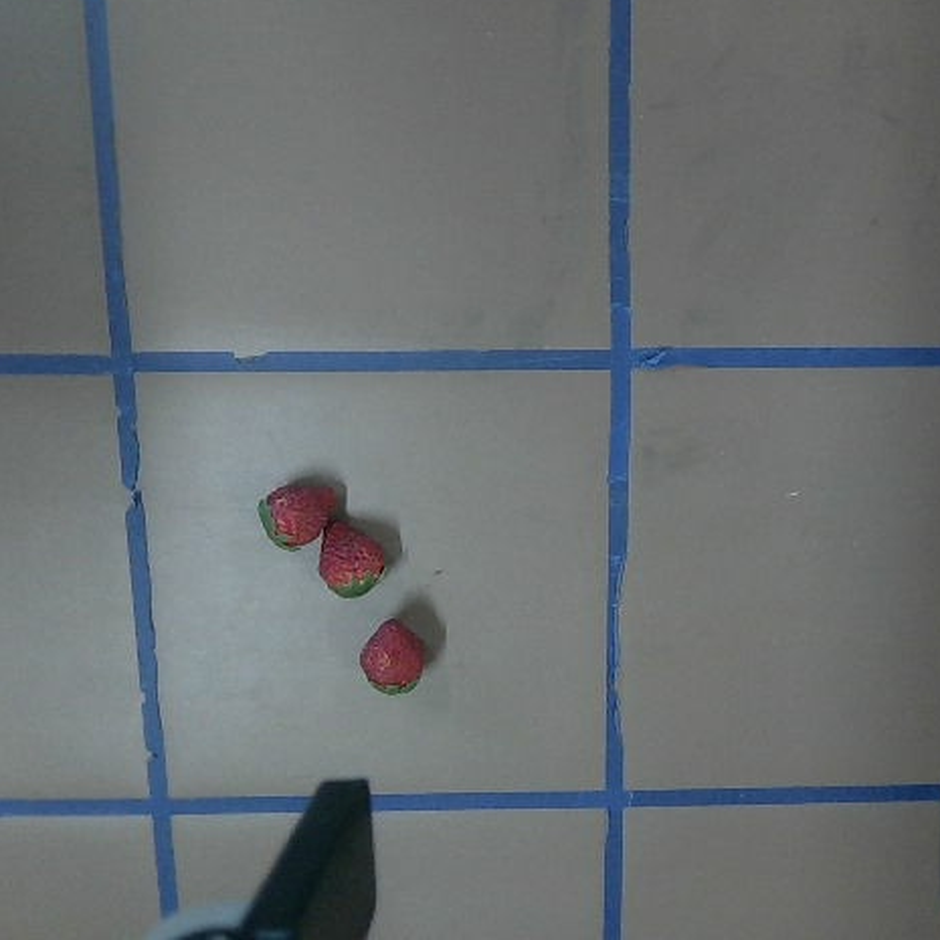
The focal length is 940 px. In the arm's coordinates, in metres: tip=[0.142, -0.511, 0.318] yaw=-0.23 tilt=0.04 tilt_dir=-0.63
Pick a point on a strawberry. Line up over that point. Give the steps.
Strawberry: at (391, 658)
Spot straight below the gripper: (588, 497)
Gap right in the picture: about -0.099 m
Gap up in the picture: about -0.073 m
Picture right, in the arm's axes = (cos(yaw), sin(yaw)) = (cos(-0.23), sin(-0.23)) = (0.974, -0.228)
Picture up, in the arm's axes = (-sin(yaw), cos(yaw)) = (0.228, 0.974)
Move = gap right * picture right + gap up * picture up = -0.099 * (0.974, -0.228) + (-0.073) * (0.228, 0.974) = (-0.113, -0.049) m
New position = tip + move = (0.142, -0.511) + (-0.113, -0.049) = (0.029, -0.560) m
Length of the move = sqrt((-0.113)^2 + (-0.049)^2) = 0.123 m
Lined up before the move (within 0.02 m)? 0.123 >= 0.02, so no
